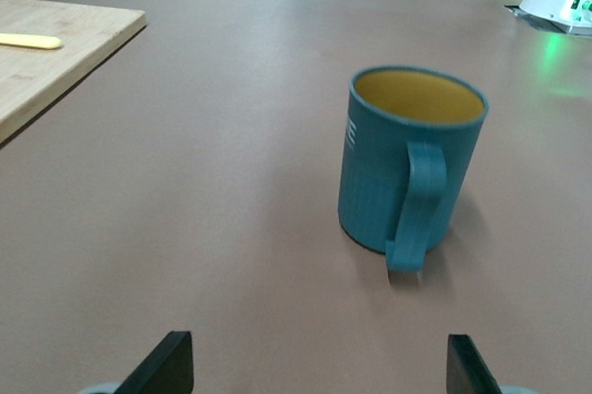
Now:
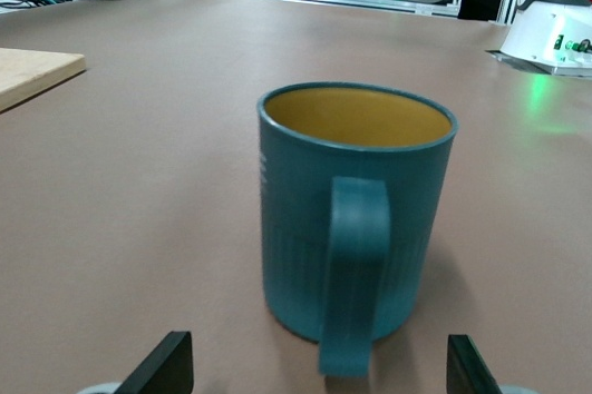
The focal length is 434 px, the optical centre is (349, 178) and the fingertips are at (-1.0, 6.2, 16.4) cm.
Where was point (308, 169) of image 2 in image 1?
[388, 136]
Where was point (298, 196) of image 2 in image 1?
[379, 154]
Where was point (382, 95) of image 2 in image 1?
[433, 77]
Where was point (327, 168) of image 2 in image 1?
[402, 136]
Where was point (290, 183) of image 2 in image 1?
[373, 144]
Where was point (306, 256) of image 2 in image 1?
[380, 194]
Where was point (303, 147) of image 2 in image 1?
[385, 121]
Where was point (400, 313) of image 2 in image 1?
[439, 234]
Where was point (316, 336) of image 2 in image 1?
[382, 249]
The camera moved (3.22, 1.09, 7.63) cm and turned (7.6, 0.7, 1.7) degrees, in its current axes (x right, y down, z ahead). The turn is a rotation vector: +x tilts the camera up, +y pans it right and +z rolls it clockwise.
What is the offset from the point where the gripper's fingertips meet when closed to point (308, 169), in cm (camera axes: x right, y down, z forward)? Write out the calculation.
In image 1: (388, 136)
Lens distortion: small
With the camera's turn undone = (388, 136) rotated by (-7.6, -0.7, -1.7) degrees = (382, 193)
Disparity in x = 382 - 308 = 74 px
Pixels from centre = 382 - 349 = 33 px
Depth = (focal length * move right - pixels from centre * move ahead) / disparity = (434 * 3.22 - 33 * 7.63) / 74 = (1397.48 - 251.79) / 74 = 1145.69 / 74 = 15.5 cm
Right of the camera = (x - centre x) * depth / focal length = (308 - 349) * 15.5 / 434 = -1.5 cm
Down from the camera = (y - centre y) * depth / focal length = (169 - 178) * 15.5 / 434 = -0.3 cm
From the fingertips = (right, down, depth) - fingertips = (-1.5, -0.3, 15.5) - (-1.0, 6.2, 16.4) = (-0.5, -6.5, -0.9) cm
Would the fingertips close on that exact spot? no
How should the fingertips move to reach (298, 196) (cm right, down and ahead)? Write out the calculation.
In image 1: (379, 154)
Lens distortion: small
With the camera's turn undone = (379, 154) rotated by (-7.6, -0.7, -1.7) degrees = (374, 211)
Disparity in x = 374 - 298 = 76 px
Pixels from centre = 374 - 349 = 25 px
Depth = (focal length * move right - pixels from centre * move ahead) / disparity = (434 * 3.22 - 25 * 7.63) / 76 = (1397.48 - 190.75) / 76 = 1206.73 / 76 = 15.9 cm
Right of the camera = (x - centre x) * depth / focal length = (298 - 349) * 15.9 / 434 = -1.9 cm
Down from the camera = (y - centre y) * depth / focal length = (196 - 178) * 15.9 / 434 = 0.7 cm
From the fingertips = (right, down, depth) - fingertips = (-1.9, 0.7, 15.9) - (-1.0, 6.2, 16.4) = (-0.9, -5.5, -0.5) cm
Would the fingertips close on that exact spot? no
